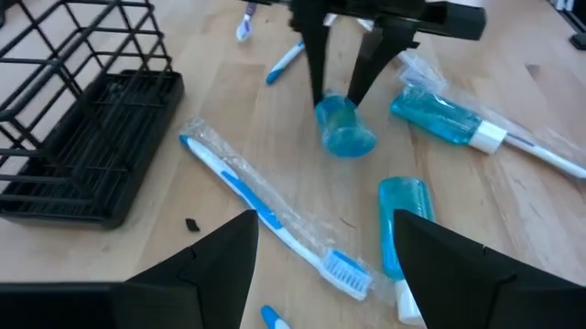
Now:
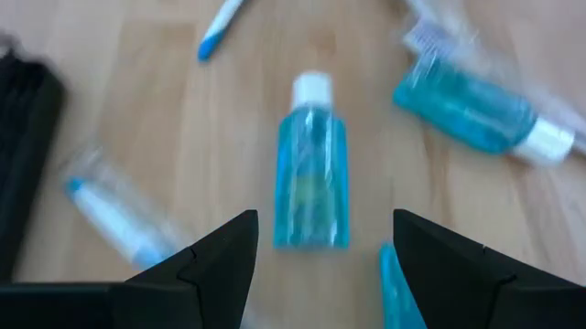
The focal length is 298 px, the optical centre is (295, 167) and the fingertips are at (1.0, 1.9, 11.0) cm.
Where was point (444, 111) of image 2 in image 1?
[423, 116]
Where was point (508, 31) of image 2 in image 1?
[470, 81]
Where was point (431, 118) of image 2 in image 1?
[416, 122]
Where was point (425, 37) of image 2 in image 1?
[412, 76]
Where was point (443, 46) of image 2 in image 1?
[424, 82]
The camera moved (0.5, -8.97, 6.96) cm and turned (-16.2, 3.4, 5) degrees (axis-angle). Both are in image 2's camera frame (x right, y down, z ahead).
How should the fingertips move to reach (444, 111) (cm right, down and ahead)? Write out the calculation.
In image 1: (423, 116)
Lens distortion: small
With the camera's turn undone = (423, 116) rotated by (16.2, -3.4, -5) degrees = (405, 13)
Parallax in y = 13 - 111 = -98 px
Pixels from centre = 13 - 167 = -154 px
Depth = (focal length * move down - pixels from centre * move ahead) / parallax = (298 * (-8.97) - (-154) * 6.96) / (-98) = (-2673.06 - (-1071.84)) / (-98) = -1601.22 / (-98) = 16.3 cm
Right of the camera = (x - centre x) * depth / focal length = (444 - 295) * 16.3 / 298 = 8.2 cm
Down from the camera = (y - centre y) * depth / focal length = (111 - 167) * 16.3 / 298 = -3.1 cm
Offset = (right, down, depth) - fingertips = (8.2, -3.1, 16.3) - (1.0, 1.9, 11.0) = (7.2, -5.0, 5.3) cm
Would the fingertips close on that exact spot? no
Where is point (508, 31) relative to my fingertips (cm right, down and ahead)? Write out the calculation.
In image 1: (470, 81)
Lens distortion: small
With the camera's turn undone = (470, 81) rotated by (16.2, -3.4, -5) degrees = (457, -33)
Parallax in y = -33 - 31 = -64 px
Pixels from centre = -33 - 167 = -200 px
Depth = (focal length * move down - pixels from centre * move ahead) / parallax = (298 * (-8.97) - (-200) * 6.96) / (-64) = (-2673.06 - (-1392)) / (-64) = -1281.06 / (-64) = 20.0 cm
Right of the camera ≈ 14.5 cm
Down from the camera ≈ -9.3 cm
Offset = (right, down, depth) - fingertips = (14.5, -9.3, 20.0) - (1.0, 1.9, 11.0) = (13.5, -11.2, 9.0) cm
Would the fingertips close on that exact spot? no
